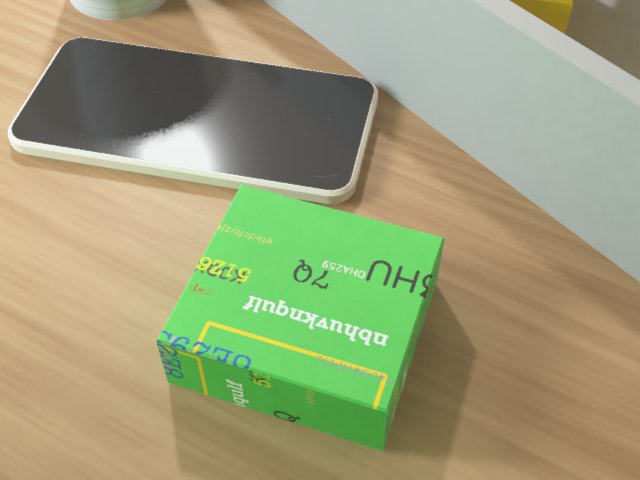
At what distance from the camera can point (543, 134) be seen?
13.17 inches

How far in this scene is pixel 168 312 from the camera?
32.7 cm

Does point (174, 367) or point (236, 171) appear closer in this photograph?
point (174, 367)

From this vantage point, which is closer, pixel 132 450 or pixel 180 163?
pixel 132 450

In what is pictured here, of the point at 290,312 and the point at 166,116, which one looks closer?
the point at 290,312

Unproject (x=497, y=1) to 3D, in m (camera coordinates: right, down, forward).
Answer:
(0.068, -0.092, 0.326)

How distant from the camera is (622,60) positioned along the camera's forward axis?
0.415m

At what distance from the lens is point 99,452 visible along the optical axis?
0.291 m

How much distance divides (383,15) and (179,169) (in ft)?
0.370

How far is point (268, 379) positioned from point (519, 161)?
0.149 m

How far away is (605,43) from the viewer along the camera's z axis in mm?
423

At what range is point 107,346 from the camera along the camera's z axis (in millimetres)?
317

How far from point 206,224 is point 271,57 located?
0.110 metres

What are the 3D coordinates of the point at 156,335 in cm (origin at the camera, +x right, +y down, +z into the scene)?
(-6.2, 3.6, 32.0)

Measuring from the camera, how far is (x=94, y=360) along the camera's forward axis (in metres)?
0.314

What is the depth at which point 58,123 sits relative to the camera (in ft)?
1.246

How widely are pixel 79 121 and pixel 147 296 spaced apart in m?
0.099

